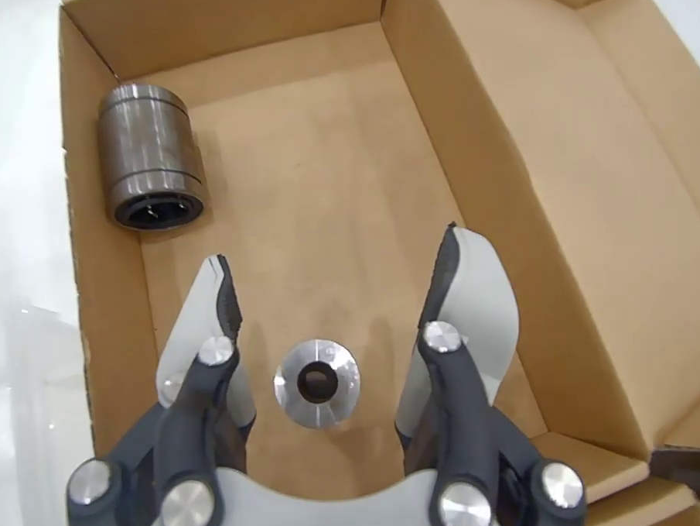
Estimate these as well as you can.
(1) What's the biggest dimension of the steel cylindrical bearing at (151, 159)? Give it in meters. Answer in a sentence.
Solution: The longest visible dimension of the steel cylindrical bearing at (151, 159) is 0.083 meters.
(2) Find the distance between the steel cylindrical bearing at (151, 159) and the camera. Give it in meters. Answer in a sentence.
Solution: The z-distance from the camera to the steel cylindrical bearing at (151, 159) is 0.193 meters.
